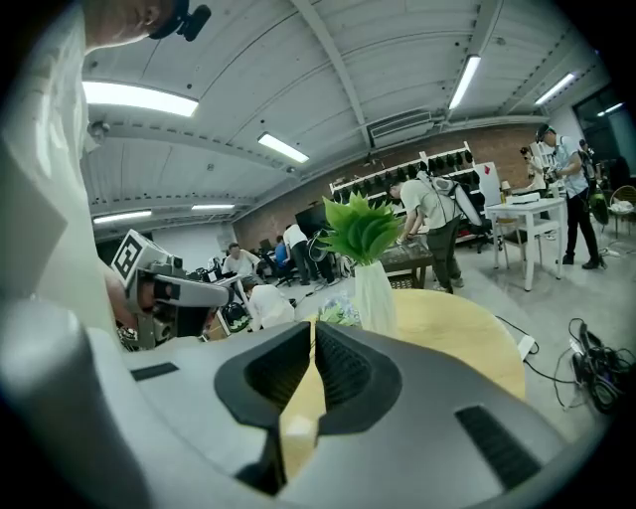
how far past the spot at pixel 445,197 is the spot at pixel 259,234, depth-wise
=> approximately 12.5 ft
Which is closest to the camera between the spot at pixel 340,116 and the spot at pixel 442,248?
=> the spot at pixel 442,248
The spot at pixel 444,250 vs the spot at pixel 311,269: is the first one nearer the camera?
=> yes
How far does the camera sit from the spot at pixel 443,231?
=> approximately 4.0 ft
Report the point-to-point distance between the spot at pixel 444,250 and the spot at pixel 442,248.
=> approximately 0.1 ft
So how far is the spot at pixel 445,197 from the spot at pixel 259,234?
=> approximately 16.4 ft
